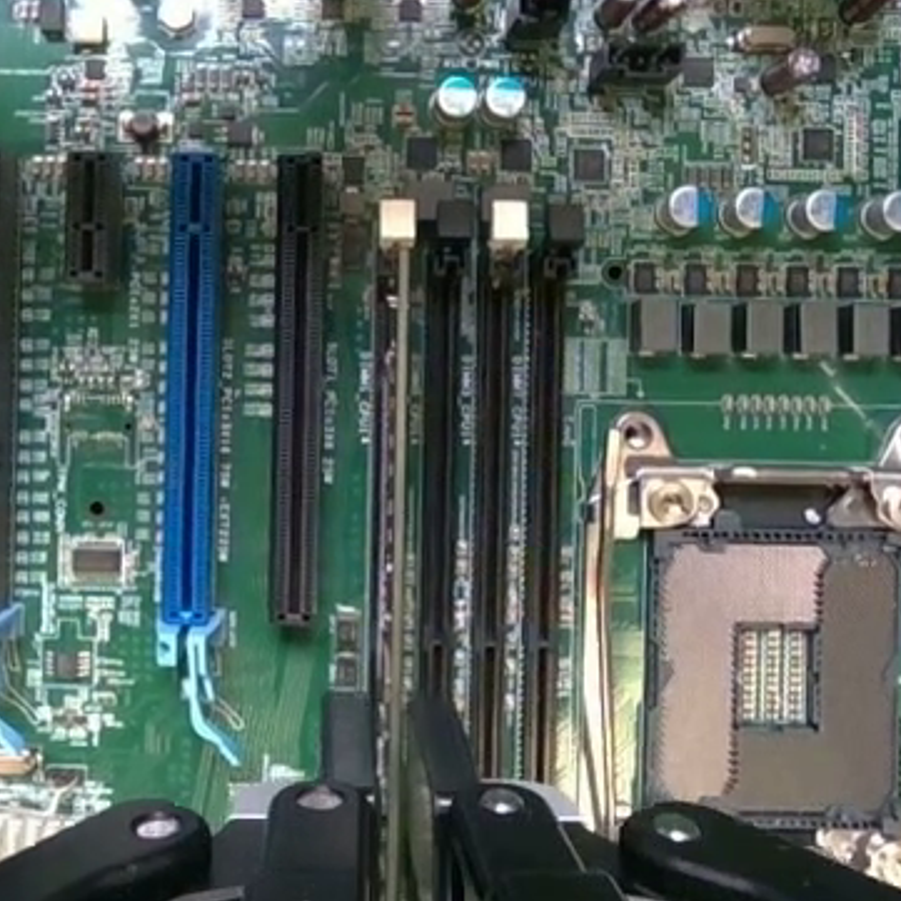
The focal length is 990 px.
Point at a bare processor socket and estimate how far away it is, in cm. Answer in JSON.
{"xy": [779, 660], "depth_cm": 19.6}
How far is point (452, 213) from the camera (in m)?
0.182
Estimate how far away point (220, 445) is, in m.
0.199
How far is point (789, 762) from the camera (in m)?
0.194
